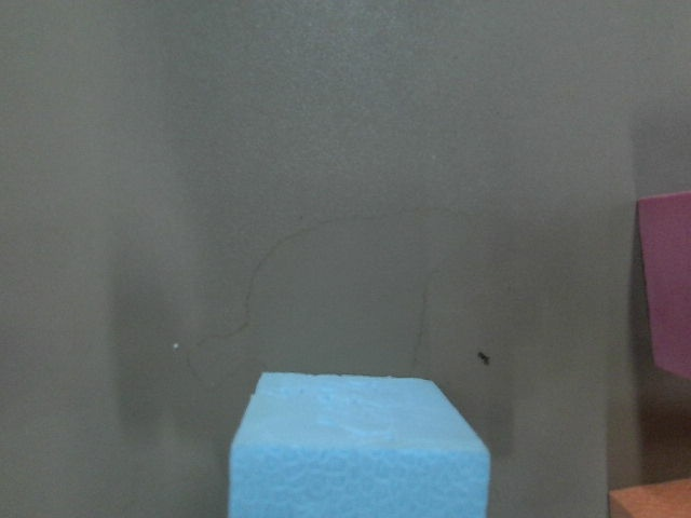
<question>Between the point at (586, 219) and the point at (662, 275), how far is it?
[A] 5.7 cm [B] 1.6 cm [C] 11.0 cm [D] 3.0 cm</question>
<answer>D</answer>
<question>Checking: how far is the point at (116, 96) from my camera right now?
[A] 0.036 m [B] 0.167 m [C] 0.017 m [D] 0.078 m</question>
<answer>B</answer>
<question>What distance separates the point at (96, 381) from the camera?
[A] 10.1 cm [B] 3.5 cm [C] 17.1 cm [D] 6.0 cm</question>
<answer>C</answer>
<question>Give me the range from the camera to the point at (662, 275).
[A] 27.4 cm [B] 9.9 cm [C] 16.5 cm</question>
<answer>C</answer>
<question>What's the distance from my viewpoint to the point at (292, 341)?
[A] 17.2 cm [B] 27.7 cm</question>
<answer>A</answer>
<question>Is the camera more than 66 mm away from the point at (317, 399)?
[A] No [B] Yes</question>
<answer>B</answer>
